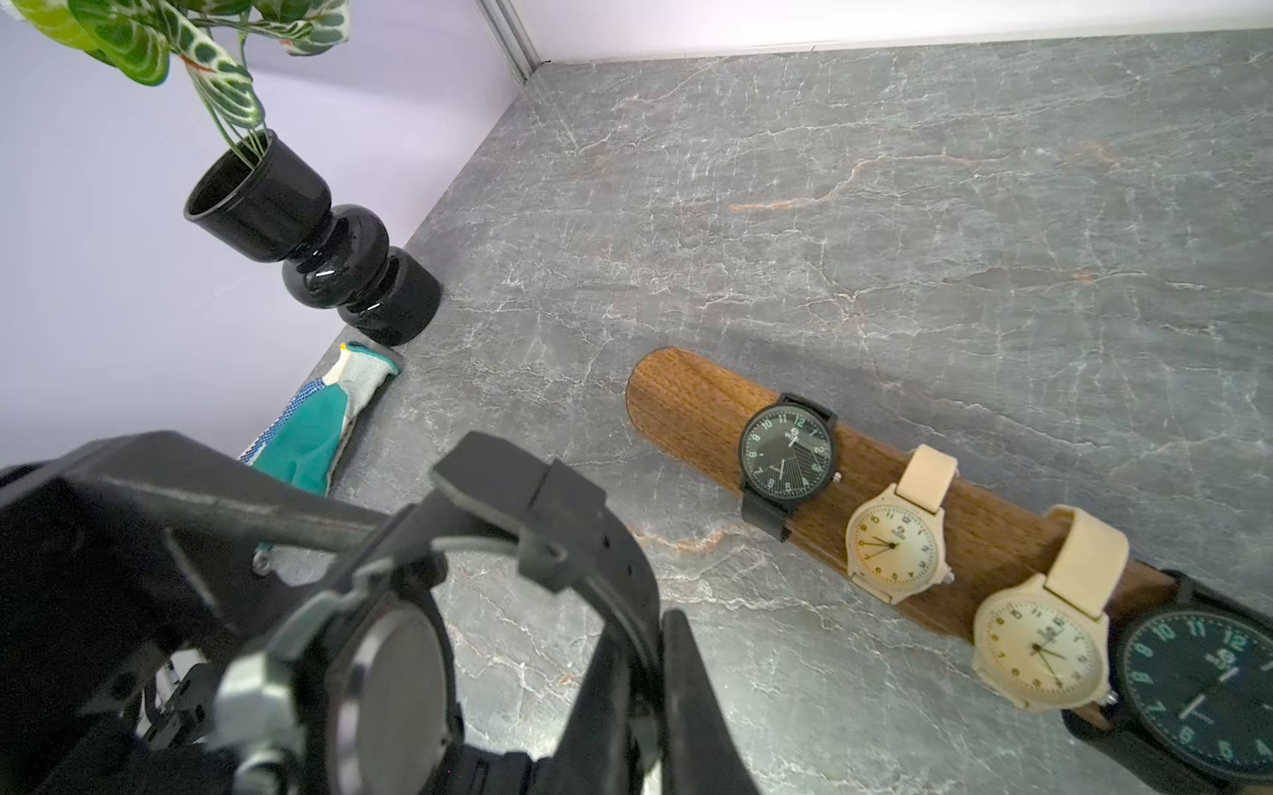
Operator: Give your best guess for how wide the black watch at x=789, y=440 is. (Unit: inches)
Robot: Approximately 1.5 in.
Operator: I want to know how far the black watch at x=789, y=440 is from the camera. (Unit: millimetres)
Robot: Looks like 192 mm.
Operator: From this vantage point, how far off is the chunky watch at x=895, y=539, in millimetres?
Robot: The chunky watch at x=895, y=539 sits about 164 mm away.
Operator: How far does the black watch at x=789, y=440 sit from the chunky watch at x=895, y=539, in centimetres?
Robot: That's roughly 5.1 cm.
